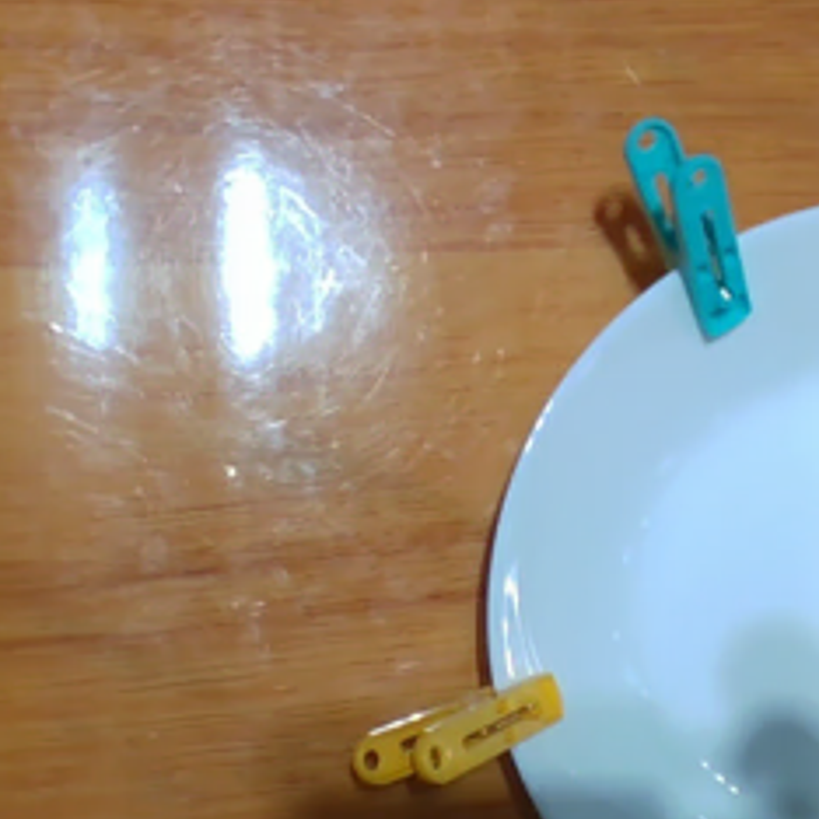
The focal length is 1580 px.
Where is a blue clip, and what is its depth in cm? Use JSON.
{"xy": [677, 180], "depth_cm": 35.6}
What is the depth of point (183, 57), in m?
0.42
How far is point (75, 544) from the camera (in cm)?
42.6
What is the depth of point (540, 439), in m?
0.39
